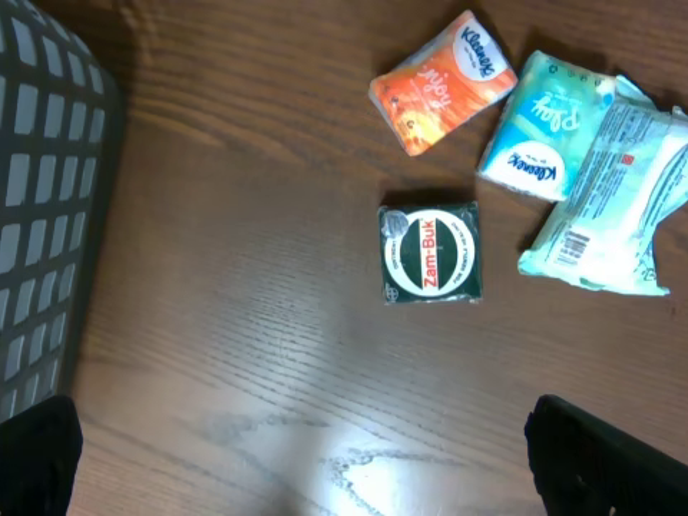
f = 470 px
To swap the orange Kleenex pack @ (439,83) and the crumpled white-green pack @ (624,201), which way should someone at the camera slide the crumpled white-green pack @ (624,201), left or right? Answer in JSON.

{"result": "left"}

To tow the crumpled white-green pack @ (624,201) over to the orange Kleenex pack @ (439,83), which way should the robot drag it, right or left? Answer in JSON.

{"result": "left"}

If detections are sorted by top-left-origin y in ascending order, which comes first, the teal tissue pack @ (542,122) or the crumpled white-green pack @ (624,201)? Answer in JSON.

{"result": "the teal tissue pack"}

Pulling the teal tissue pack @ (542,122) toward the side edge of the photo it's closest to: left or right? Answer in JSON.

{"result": "right"}

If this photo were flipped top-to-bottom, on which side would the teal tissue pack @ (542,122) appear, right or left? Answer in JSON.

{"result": "right"}

